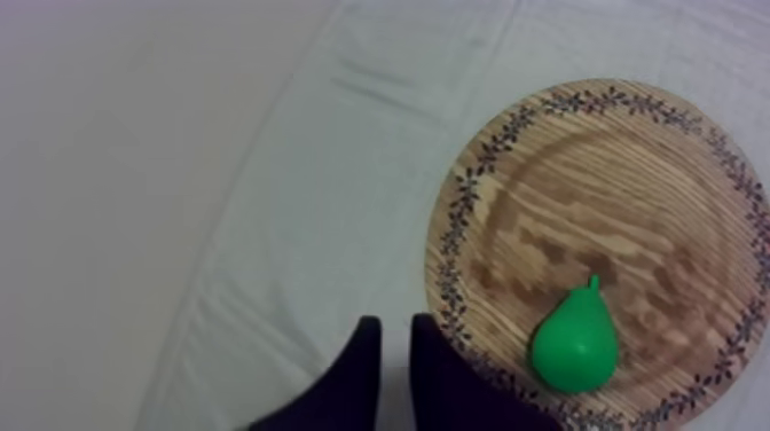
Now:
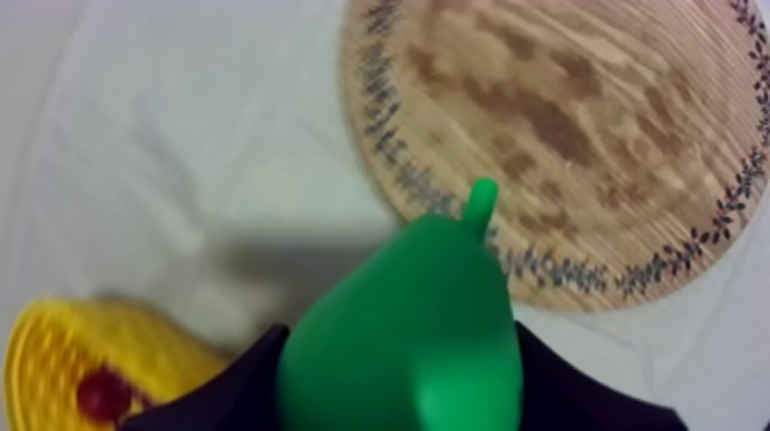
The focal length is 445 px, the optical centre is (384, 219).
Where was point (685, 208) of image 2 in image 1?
[689, 359]
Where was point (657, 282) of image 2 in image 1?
[665, 420]
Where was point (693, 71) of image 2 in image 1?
[693, 247]
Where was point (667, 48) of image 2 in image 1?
[670, 233]
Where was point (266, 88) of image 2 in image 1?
[370, 291]
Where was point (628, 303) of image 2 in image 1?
out of view
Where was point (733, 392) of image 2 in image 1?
out of view
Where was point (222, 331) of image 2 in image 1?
out of view
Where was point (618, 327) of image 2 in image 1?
out of view
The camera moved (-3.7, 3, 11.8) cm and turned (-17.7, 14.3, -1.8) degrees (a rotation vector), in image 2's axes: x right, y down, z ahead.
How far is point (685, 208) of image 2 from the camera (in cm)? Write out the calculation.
In image 1: (689, 359)
Lens distortion: too large to triangulate
Estimated depth ≈ 25.7 cm
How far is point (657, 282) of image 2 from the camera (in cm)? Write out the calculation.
In image 1: (665, 420)
Lens distortion: too large to triangulate
Estimated depth ≈ 27.0 cm
